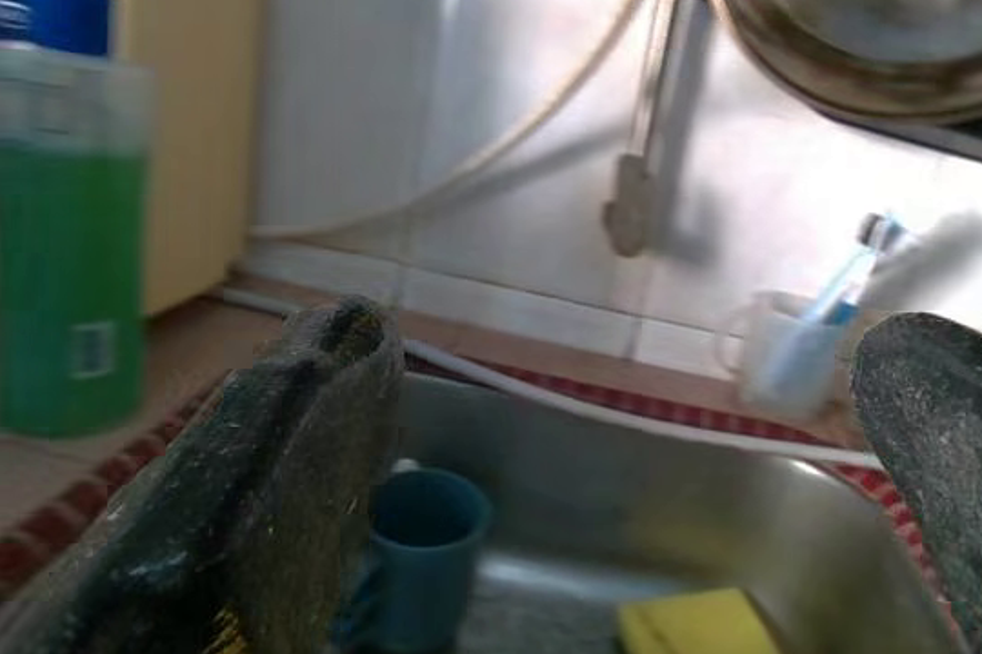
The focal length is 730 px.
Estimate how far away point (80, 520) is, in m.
0.301
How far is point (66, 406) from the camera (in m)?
0.335
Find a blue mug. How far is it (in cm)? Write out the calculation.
Pixel: (422, 556)
Opposite edges: (375, 559), (473, 565)
Size in pixels = sqrt((473 - 375)**2 + (565 - 559)**2) = 98 px
Real size ~ 5.9 cm
Distance from the camera = focal length * real size / size in pixels = 730 * 5.9 / 98 = 43.9 cm
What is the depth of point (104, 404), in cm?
34.7
